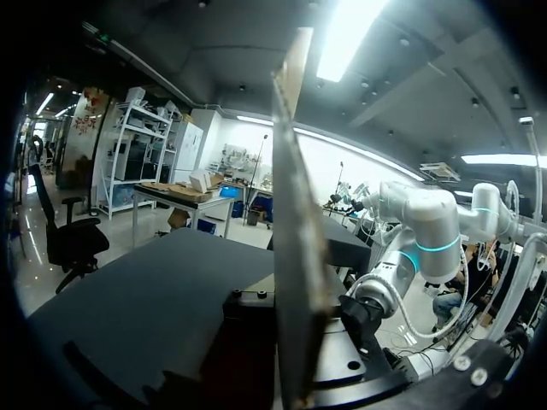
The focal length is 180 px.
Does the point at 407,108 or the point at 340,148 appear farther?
the point at 340,148

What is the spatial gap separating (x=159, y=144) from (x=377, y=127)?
5.239 metres

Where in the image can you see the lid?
(295, 257)

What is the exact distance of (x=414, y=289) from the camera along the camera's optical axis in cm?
221.8

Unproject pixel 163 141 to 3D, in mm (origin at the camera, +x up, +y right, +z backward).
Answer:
(1302, -2185, -2642)

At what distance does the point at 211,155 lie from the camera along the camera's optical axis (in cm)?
456.6

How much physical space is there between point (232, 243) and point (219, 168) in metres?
4.406

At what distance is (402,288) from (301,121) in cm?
472.4

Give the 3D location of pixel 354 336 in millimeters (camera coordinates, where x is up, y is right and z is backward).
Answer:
(-201, 118, -222)

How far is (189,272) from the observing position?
0.429 m

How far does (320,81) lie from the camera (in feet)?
9.311

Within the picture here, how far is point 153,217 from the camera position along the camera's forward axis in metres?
2.489

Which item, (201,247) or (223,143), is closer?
(201,247)

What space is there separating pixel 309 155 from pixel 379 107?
2416 mm

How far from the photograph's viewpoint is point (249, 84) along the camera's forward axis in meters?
3.545

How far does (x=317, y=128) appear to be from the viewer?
4316mm

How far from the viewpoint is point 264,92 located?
3.885 metres

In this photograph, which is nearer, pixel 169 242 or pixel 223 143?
pixel 169 242
